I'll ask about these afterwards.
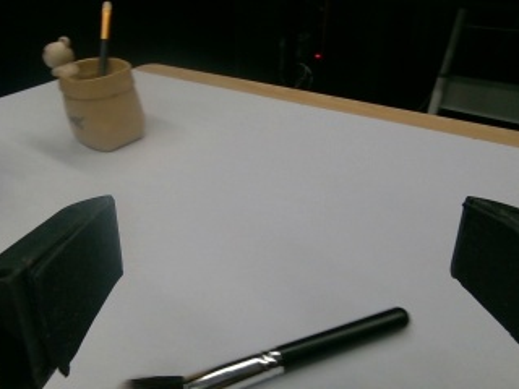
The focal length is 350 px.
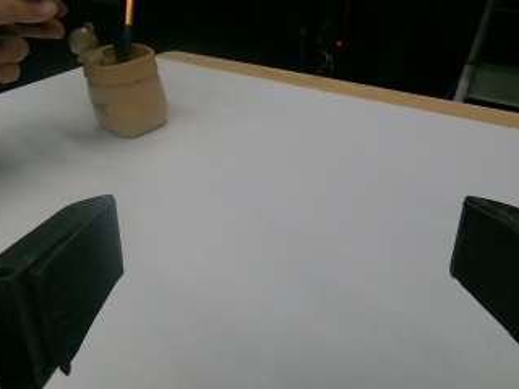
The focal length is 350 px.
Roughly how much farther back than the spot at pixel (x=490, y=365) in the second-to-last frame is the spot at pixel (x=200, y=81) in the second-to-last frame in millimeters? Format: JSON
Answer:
{"answer_mm": 411}
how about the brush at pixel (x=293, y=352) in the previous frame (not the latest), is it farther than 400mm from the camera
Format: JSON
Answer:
{"answer": false}
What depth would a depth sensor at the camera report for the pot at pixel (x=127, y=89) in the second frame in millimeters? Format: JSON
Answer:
{"answer_mm": 336}
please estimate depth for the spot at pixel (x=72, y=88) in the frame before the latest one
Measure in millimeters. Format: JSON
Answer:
{"answer_mm": 327}
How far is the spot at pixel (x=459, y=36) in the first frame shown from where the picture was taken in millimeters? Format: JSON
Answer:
{"answer_mm": 1368}
